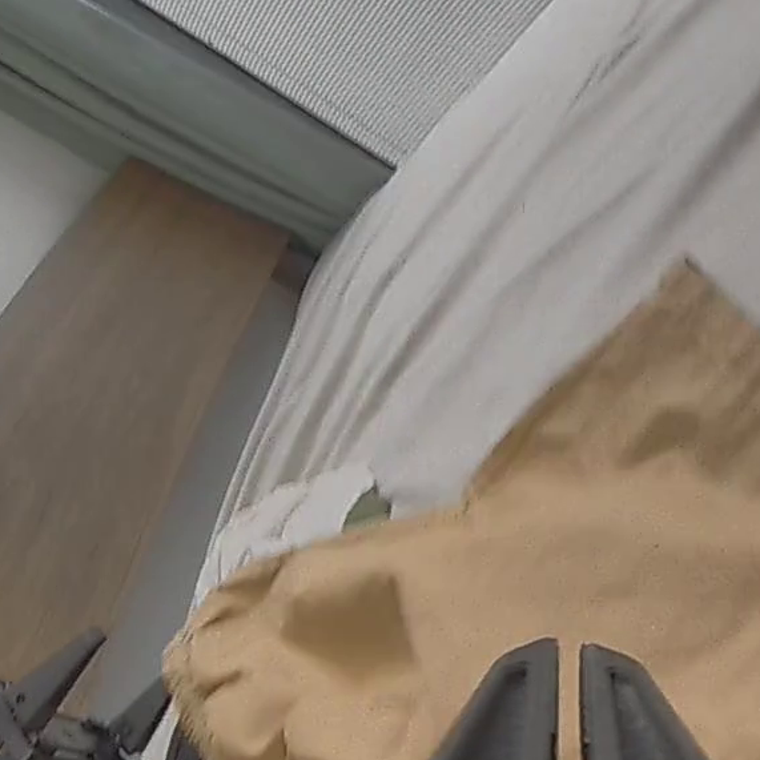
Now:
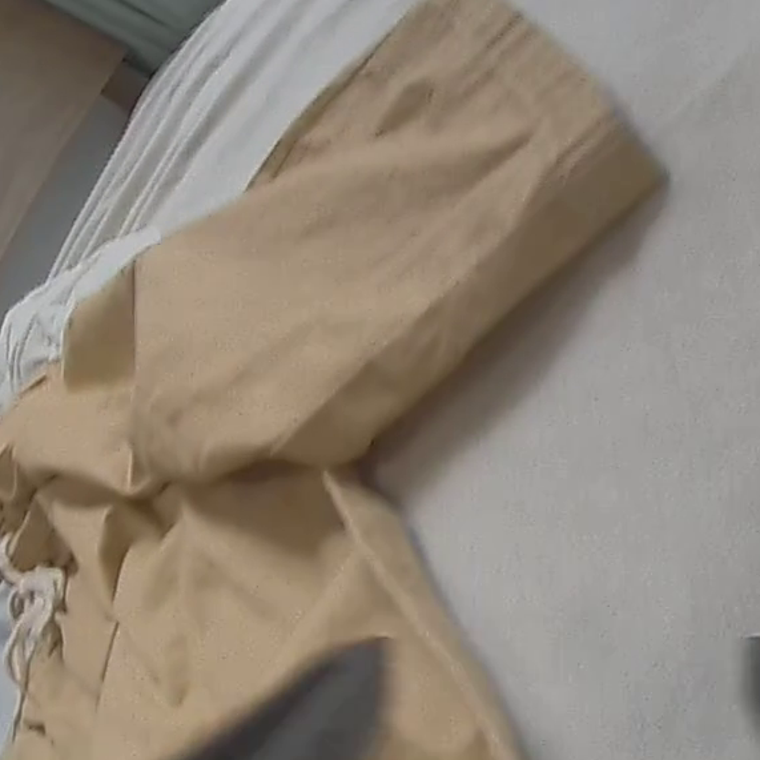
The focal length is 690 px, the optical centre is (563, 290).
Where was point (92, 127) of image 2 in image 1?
[264, 312]
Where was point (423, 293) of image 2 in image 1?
out of view
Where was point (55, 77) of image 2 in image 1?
[225, 268]
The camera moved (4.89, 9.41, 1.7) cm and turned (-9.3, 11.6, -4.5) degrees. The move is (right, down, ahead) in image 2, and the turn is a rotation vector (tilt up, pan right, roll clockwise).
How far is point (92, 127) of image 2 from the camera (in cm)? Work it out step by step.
Match in image 1: (264, 312)
Lens distortion: too large to triangulate
Depth ≈ 115.4 cm
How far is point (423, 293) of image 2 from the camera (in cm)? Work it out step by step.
Match in image 1: out of view, so can't triangulate
Depth ≈ 17.9 cm
